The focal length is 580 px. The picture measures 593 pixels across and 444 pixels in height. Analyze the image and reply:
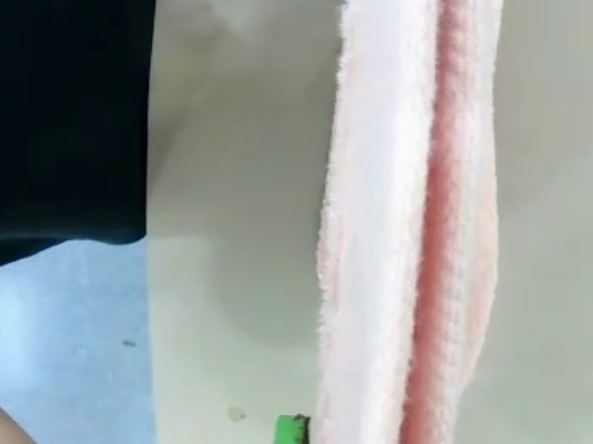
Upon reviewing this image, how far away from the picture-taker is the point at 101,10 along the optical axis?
0.470 m

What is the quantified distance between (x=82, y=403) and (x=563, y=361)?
1749mm

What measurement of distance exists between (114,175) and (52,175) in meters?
0.079

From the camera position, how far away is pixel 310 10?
49.2 cm

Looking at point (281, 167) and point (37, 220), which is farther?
point (281, 167)

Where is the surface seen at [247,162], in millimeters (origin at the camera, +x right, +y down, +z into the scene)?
(-45, -54, 530)

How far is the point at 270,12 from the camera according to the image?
1.656 feet

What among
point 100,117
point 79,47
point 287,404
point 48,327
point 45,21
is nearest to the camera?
point 45,21

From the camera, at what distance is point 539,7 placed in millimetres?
423

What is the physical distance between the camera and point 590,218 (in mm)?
430

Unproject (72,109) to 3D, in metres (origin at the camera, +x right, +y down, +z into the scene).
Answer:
(-0.189, -0.097, 0.464)

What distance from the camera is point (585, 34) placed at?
1.356ft

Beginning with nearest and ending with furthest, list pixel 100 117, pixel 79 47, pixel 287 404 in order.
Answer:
pixel 79 47 → pixel 100 117 → pixel 287 404

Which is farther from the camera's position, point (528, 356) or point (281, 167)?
point (281, 167)

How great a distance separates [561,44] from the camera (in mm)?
421

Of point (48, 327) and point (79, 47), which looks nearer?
point (79, 47)

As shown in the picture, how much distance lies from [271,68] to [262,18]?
0.048 m

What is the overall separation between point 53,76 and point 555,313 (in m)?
0.456

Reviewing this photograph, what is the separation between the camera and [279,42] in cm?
50.5

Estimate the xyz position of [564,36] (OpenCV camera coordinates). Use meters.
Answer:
(0.210, -0.156, 0.419)

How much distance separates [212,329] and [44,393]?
5.366 ft

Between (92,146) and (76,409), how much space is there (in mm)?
1625

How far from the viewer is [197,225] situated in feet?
1.827
